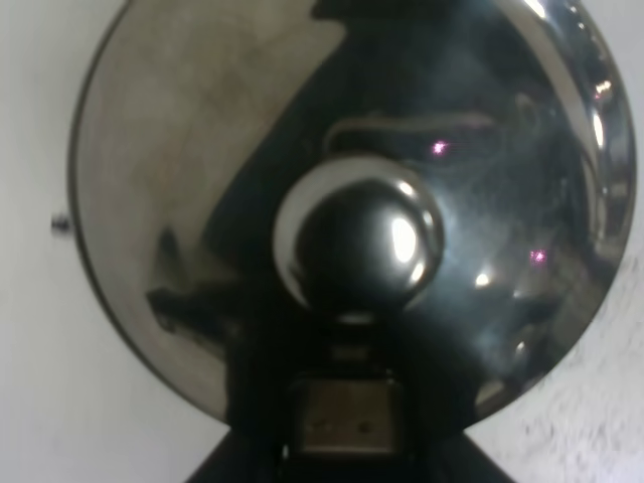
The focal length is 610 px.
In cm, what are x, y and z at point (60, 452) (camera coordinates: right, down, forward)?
(-11.7, 9.1, 27.2)

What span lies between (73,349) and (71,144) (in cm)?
8.8

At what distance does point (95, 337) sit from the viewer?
0.266 meters

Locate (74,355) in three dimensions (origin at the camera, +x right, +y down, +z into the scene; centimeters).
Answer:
(-10.9, 4.8, 26.8)

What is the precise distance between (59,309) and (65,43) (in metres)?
0.113

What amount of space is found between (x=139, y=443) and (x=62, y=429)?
35 millimetres

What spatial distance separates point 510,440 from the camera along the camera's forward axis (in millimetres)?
244

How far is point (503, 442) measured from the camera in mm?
244

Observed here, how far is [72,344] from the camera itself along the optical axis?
10.52 inches

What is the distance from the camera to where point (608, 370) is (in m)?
0.236

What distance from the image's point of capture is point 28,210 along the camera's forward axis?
10.52 inches

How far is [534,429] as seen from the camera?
0.242 meters

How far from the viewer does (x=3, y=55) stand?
0.266 meters

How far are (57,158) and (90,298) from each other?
0.202 feet

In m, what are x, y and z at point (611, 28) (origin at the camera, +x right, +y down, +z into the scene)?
(0.104, -0.080, 0.226)

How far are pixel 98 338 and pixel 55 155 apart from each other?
0.265 ft

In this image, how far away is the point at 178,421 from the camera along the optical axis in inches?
10.40

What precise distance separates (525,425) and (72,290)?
0.196 m
